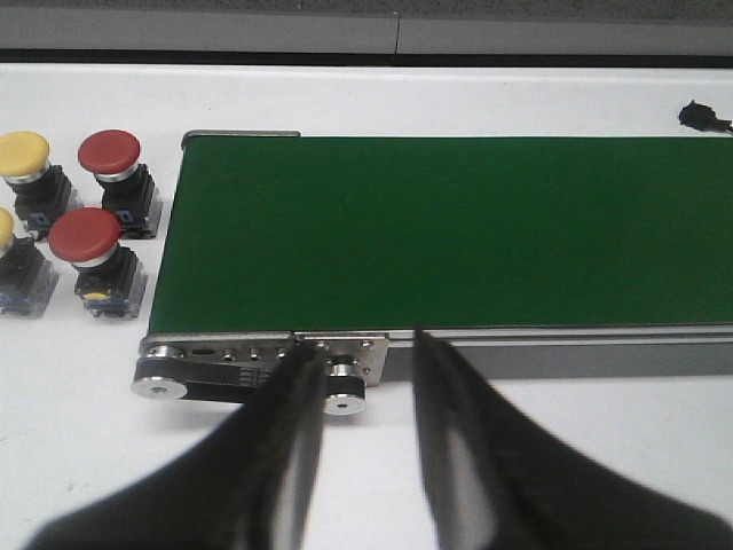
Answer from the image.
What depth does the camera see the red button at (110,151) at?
0.370m
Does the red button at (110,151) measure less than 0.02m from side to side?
no
